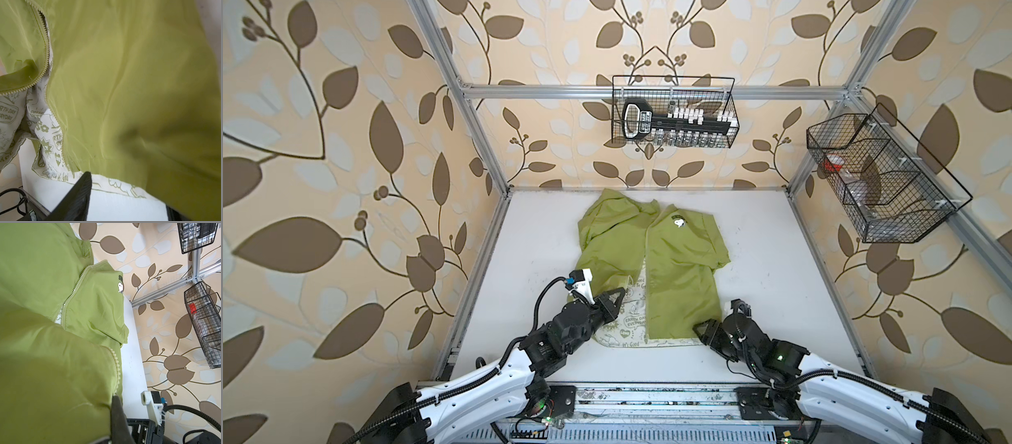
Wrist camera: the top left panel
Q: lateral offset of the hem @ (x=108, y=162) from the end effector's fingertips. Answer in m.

Roughly 0.019 metres to the left.

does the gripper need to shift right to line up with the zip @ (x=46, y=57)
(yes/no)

No.

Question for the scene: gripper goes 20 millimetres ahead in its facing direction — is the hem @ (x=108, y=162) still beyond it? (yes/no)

Yes.

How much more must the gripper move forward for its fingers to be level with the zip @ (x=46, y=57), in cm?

Roughly 19.4 centimetres ahead of the tips.

